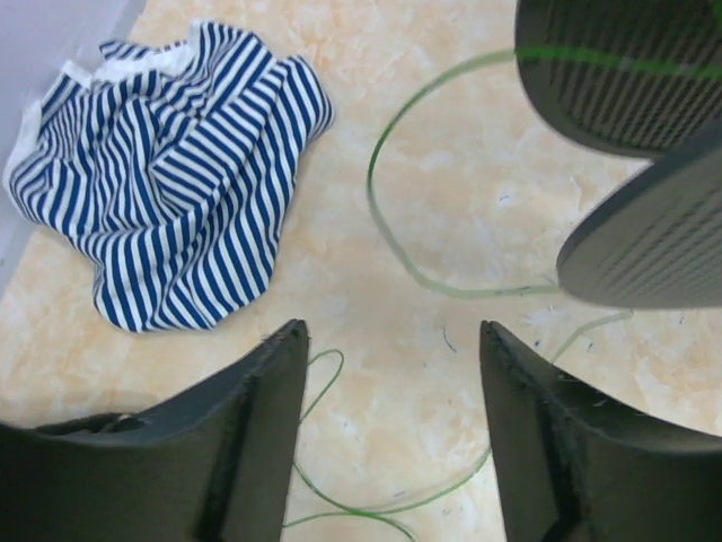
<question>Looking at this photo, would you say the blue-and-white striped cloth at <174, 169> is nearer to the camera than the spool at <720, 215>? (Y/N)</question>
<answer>N.</answer>
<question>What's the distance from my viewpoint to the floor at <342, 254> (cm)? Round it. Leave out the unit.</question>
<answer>35</answer>
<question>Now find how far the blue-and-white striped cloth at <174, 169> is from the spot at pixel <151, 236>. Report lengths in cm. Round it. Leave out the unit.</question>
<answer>5</answer>
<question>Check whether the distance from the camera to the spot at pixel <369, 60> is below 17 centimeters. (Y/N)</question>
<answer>N.</answer>
